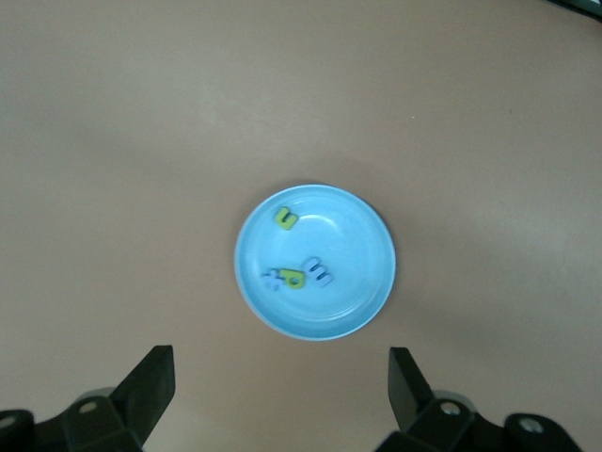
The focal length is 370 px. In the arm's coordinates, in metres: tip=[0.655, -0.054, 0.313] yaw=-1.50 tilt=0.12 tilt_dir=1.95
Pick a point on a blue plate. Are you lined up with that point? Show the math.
Blue plate: pixel (315, 262)
Where the gripper would land: (323, 248)
Gap right in the image ≈ -0.011 m
Gap up in the image ≈ -0.016 m
Image right, in the arm's axes = (cos(yaw), sin(yaw)) = (cos(-1.50), sin(-1.50)) = (0.071, -0.997)
Image up, in the arm's axes = (-sin(yaw), cos(yaw)) = (0.997, 0.071)
Move = gap right · image right + gap up · image up = -0.011 · (0.071, -0.997) + (-0.016) · (0.997, 0.071) = (-0.017, 0.010) m
Target = tip + move = (0.655, -0.054) + (-0.017, 0.010) = (0.638, -0.044) m
Distance to move = √((-0.017)² + 0.010²) = 0.01972 m
Lined up (within 0.02 m)? 0.01972 < 0.02, so yes
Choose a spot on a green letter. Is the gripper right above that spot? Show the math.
Green letter: pixel (295, 280)
Where the gripper would land: (323, 248)
Gap right in the image ≈ -0.038 m
Gap up in the image ≈ -0.042 m
Image right, in the arm's axes = (cos(yaw), sin(yaw)) = (cos(-1.50), sin(-1.50)) = (0.071, -0.997)
Image up, in the arm's axes = (-sin(yaw), cos(yaw)) = (0.997, 0.071)
Move = gap right · image right + gap up · image up = -0.038 · (0.071, -0.997) + (-0.042) · (0.997, 0.071) = (-0.045, 0.035) m
Target = tip + move = (0.655, -0.054) + (-0.045, 0.035) = (0.610, -0.019) m
Distance to move = √((-0.045)² + 0.035²) = 0.057 m
Lined up (within 0.02 m)? 0.057 ≥ 0.02, so no
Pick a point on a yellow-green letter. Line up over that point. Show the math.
Yellow-green letter: pixel (286, 220)
Where the gripper would land: (323, 248)
Gap right in the image ≈ -0.048 m
Gap up in the image ≈ 0.036 m
Image right, in the arm's axes = (cos(yaw), sin(yaw)) = (cos(-1.50), sin(-1.50)) = (0.071, -0.997)
Image up, in the arm's axes = (-sin(yaw), cos(yaw)) = (0.997, 0.071)
Move = gap right · image right + gap up · image up = -0.048 · (0.071, -0.997) + 0.036 · (0.997, 0.071) = (0.032, 0.050) m
Target = tip + move = (0.655, -0.054) + (0.032, 0.050) = (0.687, -0.004) m
Distance to move = √(0.032² + 0.050²) = 0.059 m
Already lined up (within 0.02 m)? 0.059 ≥ 0.02, so no
